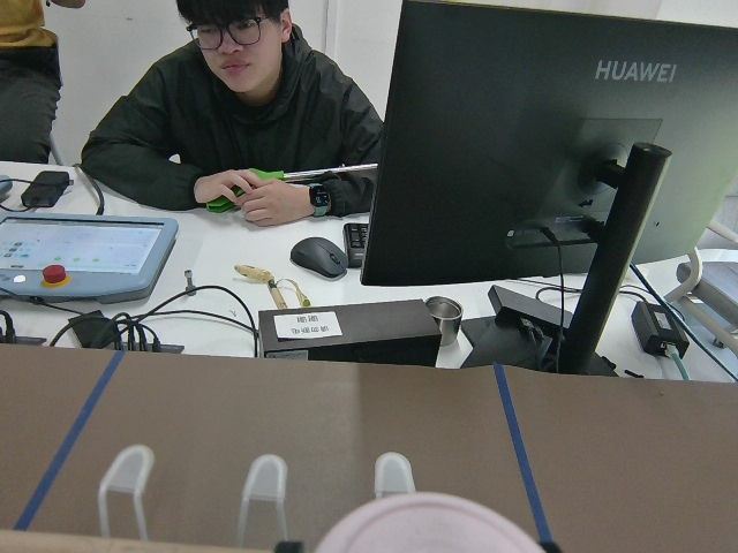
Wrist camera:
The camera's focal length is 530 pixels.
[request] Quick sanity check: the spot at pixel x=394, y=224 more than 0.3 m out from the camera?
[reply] yep
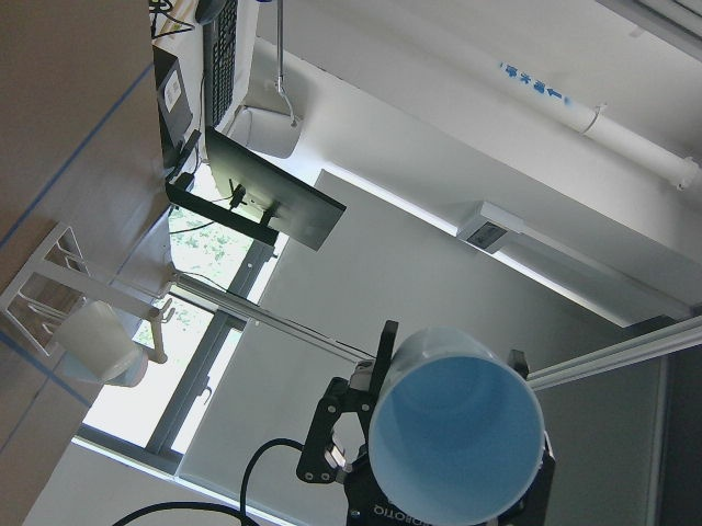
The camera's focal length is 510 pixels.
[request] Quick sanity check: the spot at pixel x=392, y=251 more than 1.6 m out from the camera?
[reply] yep
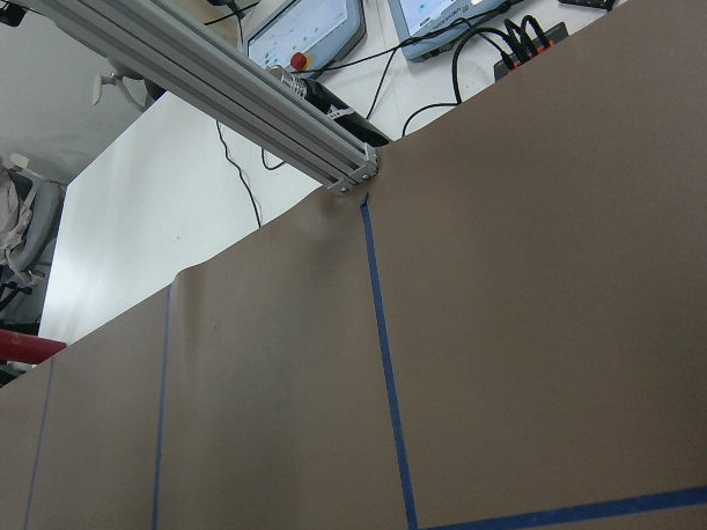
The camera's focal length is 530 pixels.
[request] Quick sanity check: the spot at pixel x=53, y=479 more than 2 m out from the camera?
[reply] nope
